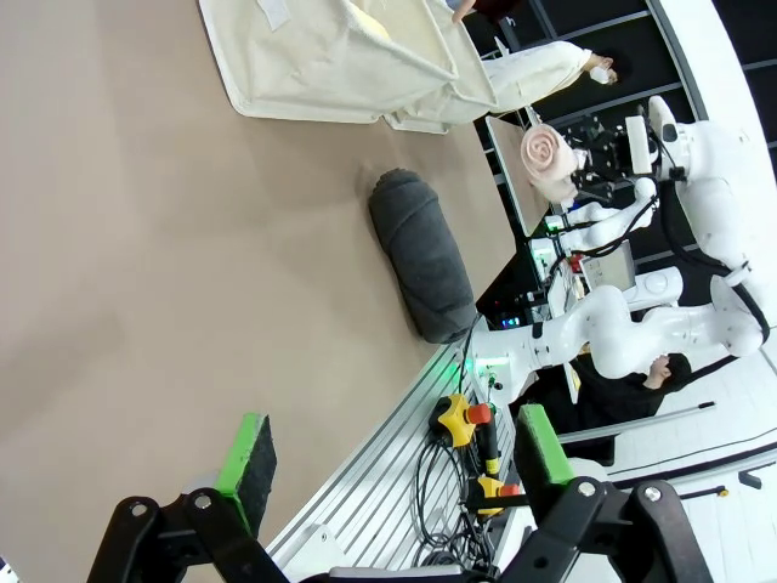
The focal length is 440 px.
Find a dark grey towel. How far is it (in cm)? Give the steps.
Pixel: (417, 239)
Edge pixels: (394, 267), (454, 243)
Size in pixels = √((454 − 394)² + (267 − 243)²) = 65 px
True size ≈ 7.6 cm
Distance from the camera = focal length × true size ÷ size in pixels = 440 × 7.6 ÷ 65 = 51.4 cm
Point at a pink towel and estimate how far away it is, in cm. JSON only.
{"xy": [549, 158], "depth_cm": 57.1}
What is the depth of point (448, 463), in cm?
82.8
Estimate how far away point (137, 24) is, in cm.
26.2
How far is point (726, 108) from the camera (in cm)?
291.9
